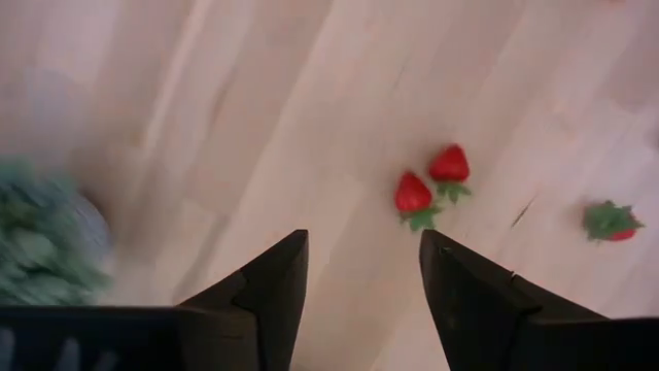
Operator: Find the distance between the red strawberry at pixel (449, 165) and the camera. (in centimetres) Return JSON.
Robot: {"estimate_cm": 27.0}
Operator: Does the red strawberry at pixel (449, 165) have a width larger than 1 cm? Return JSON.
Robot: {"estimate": true}
